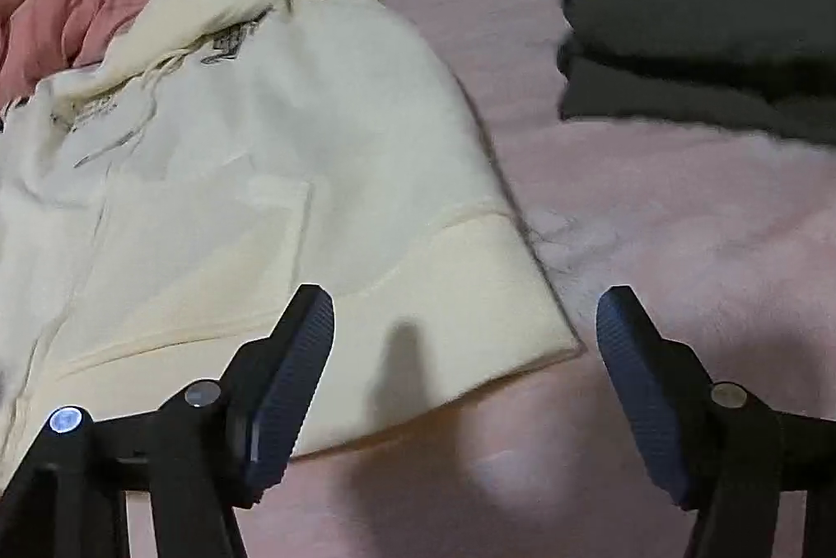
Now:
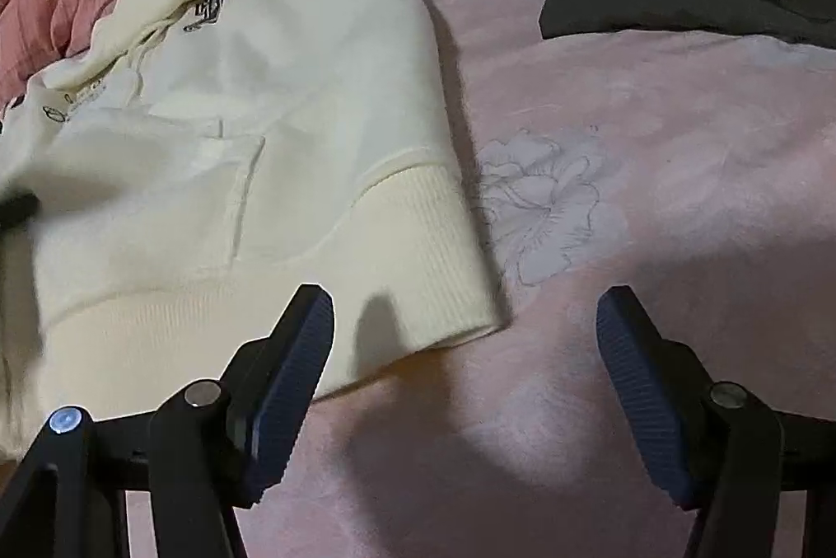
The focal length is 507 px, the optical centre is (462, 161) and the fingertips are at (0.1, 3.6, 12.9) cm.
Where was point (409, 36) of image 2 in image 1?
[445, 102]
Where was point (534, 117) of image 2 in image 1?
[553, 191]
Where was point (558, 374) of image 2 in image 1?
[575, 411]
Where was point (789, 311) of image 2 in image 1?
[770, 370]
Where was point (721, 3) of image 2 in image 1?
[723, 102]
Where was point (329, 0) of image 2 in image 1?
[356, 57]
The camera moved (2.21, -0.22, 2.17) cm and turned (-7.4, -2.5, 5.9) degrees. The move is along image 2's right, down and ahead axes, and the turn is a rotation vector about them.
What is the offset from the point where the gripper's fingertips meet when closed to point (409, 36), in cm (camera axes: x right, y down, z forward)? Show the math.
Match in image 1: (445, 102)
Lens distortion: small
Corrected for the turn = (445, 102) rotated by (7.4, 2.5, -5.9) degrees = (457, 35)
Shift in x = 457 - 409 = 48 px
Pixels from centre = 457 - 462 = -5 px
Depth = (focal length * move right - pixels from centre * move ahead) / shift = (507 * 2.21 - (-5) * 2.17) / 48 = (1120.47 - (-10.85)) / 48 = 1131.32 / 48 = 23.6 cm
Right of the camera = (x - centre x) * depth / focal length = (409 - 462) * 23.6 / 507 = -2.5 cm
Down from the camera = (y - centre y) * depth / focal length = (36 - 161) * 23.6 / 507 = -5.8 cm
From the fingertips = (right, down, depth) - fingertips = (-2.5, -5.8, 23.6) - (0.1, 3.6, 12.9) = (-2.6, -9.4, 10.7) cm
Between the fingers? no
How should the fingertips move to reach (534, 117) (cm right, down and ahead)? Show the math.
Match in image 1: (553, 191)
Lens distortion: small
Corrected for the turn = (553, 191) rotated by (7.4, 2.5, -5.9) degrees = (575, 115)
Shift in x = 575 - 534 = 41 px
Pixels from centre = 575 - 462 = 113 px
Depth = (focal length * move right - pixels from centre * move ahead) / shift = (507 * 2.21 - 113 * 2.17) / 41 = (1120.47 - 245.21) / 41 = 875.26 / 41 = 21.3 cm
Right of the camera = (x - centre x) * depth / focal length = (534 - 462) * 21.3 / 507 = 3.0 cm
Down from the camera = (y - centre y) * depth / focal length = (117 - 161) * 21.3 / 507 = -1.8 cm
From the fingertips = (right, down, depth) - fingertips = (3.0, -1.8, 21.3) - (0.1, 3.6, 12.9) = (2.9, -5.4, 8.4) cm
Between the fingers? no
